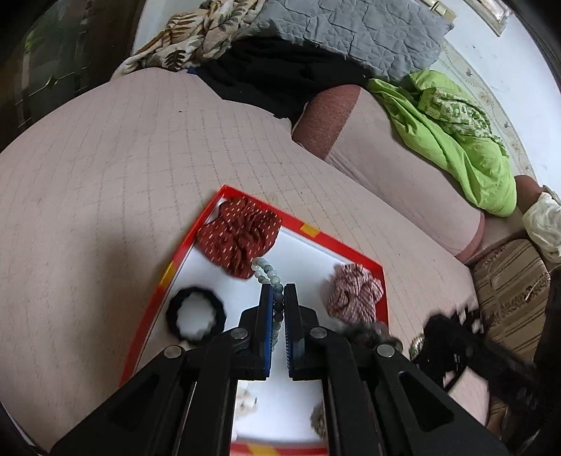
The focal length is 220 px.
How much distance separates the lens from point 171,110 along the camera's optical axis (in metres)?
0.343

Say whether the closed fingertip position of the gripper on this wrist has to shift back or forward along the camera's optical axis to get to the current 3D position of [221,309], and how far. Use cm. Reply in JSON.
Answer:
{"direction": "forward", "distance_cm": 5.6}

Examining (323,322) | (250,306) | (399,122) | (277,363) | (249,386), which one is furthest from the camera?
(399,122)

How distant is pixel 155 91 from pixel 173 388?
556 mm

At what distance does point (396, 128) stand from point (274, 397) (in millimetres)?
601

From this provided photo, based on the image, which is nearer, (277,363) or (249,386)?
(249,386)

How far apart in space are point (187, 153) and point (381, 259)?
38.1cm

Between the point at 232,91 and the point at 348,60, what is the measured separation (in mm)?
340

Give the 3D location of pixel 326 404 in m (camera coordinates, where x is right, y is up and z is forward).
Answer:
(0.015, -0.054, 0.052)

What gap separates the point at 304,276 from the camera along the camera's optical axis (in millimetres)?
258

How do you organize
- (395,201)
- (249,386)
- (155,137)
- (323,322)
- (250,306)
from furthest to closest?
(395,201) > (155,137) > (323,322) > (250,306) > (249,386)

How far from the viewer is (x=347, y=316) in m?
0.234

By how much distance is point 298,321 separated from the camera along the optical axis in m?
0.088

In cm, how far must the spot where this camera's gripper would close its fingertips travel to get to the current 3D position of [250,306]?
8.9

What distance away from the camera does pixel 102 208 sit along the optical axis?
0.188 meters

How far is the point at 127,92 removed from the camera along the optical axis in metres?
0.322

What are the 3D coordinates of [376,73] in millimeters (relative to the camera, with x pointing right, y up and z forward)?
(284, 469, 451)

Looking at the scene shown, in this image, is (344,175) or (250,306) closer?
(250,306)

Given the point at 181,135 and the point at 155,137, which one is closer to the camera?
the point at 155,137

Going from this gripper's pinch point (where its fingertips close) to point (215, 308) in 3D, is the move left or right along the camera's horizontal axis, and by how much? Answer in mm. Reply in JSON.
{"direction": "left", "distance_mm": 59}

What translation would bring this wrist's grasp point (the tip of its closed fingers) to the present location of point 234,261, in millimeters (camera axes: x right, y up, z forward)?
(-43, 8, 72)

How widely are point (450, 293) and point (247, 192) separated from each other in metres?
0.569

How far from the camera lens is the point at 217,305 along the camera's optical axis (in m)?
0.187

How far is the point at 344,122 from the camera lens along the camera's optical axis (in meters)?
0.457

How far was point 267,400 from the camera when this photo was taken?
0.506 ft

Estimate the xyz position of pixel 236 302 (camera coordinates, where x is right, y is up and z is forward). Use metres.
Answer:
(-0.042, -0.067, 0.201)

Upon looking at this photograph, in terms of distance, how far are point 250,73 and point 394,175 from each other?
0.464 m
